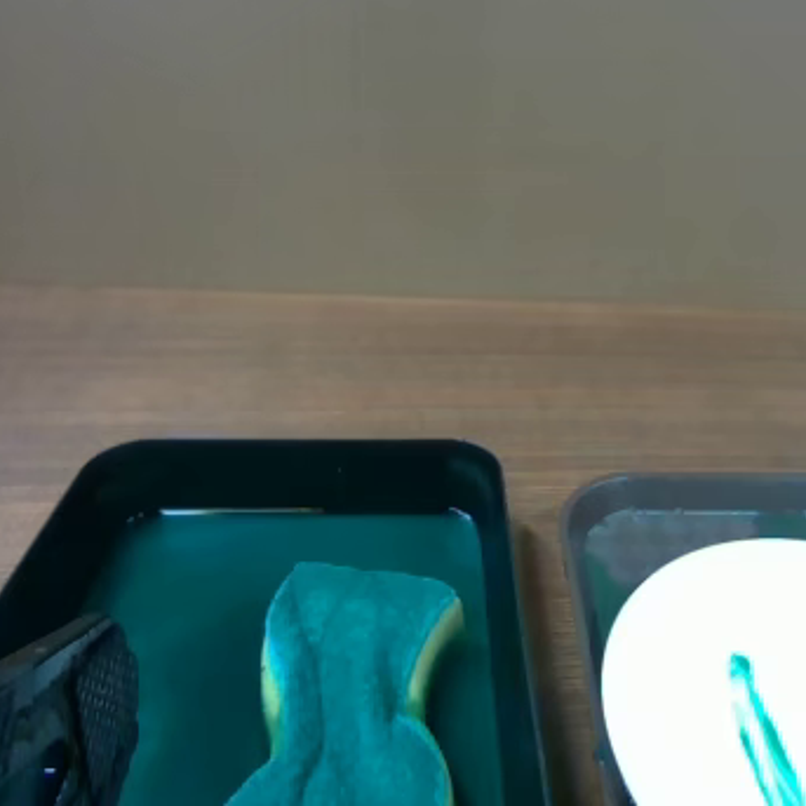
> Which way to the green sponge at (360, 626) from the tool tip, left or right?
left
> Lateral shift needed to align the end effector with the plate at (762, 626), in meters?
right by 0.105 m
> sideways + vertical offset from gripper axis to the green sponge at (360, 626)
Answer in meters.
left by 0.056 m, down by 0.127 m
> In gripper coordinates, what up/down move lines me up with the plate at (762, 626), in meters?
down by 0.161 m
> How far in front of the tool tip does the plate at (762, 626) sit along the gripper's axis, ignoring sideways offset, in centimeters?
17.4 cm
